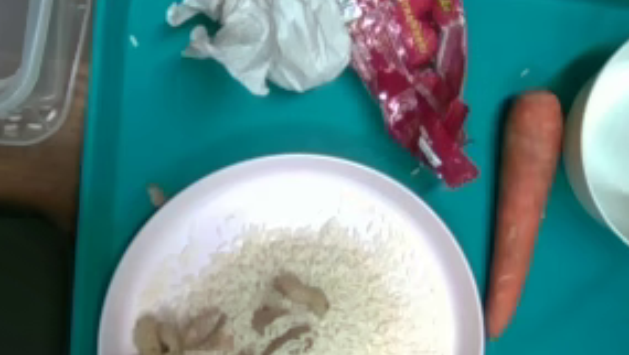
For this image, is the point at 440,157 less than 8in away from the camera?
No

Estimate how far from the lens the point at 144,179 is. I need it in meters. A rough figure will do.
~0.36m

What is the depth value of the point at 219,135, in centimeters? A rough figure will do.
~36cm

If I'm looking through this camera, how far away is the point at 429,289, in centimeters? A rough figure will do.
~37cm

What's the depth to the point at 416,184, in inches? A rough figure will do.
~15in

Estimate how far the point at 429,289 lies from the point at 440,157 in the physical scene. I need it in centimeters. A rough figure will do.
~7cm

